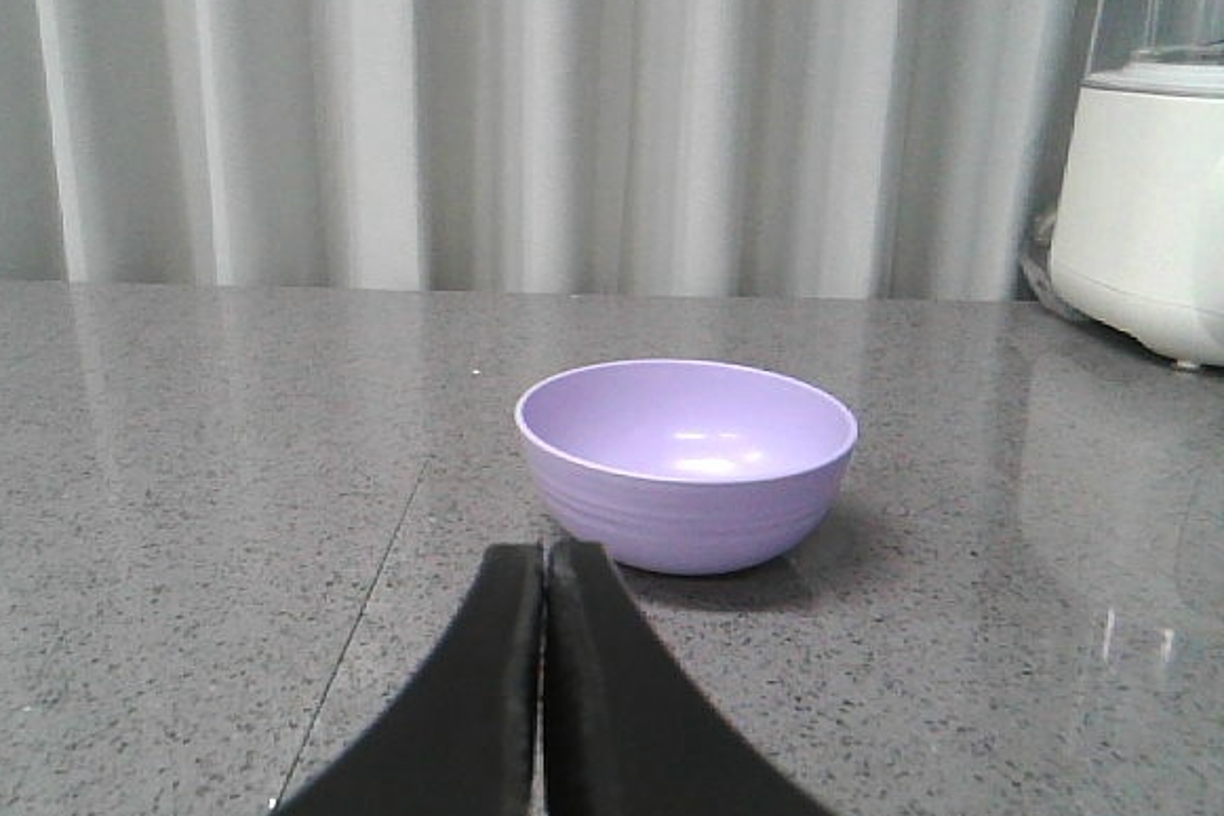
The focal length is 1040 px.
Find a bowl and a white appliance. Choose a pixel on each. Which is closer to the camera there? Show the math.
Bowl: at (689, 462), depth ≈ 46.1 cm
White appliance: at (1144, 205), depth ≈ 63.4 cm
Depths: 46.1 < 63.4
Closer: bowl
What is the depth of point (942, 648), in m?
0.359
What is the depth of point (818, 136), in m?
0.816
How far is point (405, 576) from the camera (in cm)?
40.3
